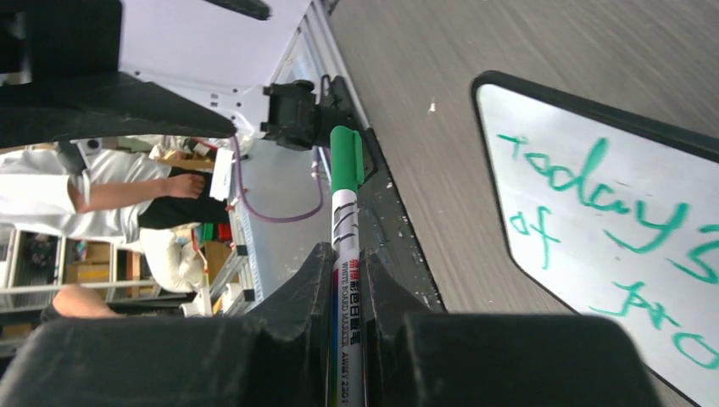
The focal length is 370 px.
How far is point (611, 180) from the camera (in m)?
0.161
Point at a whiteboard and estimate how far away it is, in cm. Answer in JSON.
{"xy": [607, 197], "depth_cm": 17.0}
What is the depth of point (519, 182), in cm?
23.0
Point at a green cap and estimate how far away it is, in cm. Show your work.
Pixel: (345, 140)
Edge pixels: (331, 160), (362, 159)
Size in the image = sqrt((362 - 331)^2 + (160 - 159)^2) = 31 px
True size ≈ 1.4 cm
Depth = focal length * true size / size in the image = 370 * 1.4 / 31 = 16.7 cm
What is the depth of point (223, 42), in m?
0.728
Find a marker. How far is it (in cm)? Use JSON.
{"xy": [345, 386], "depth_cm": 9.6}
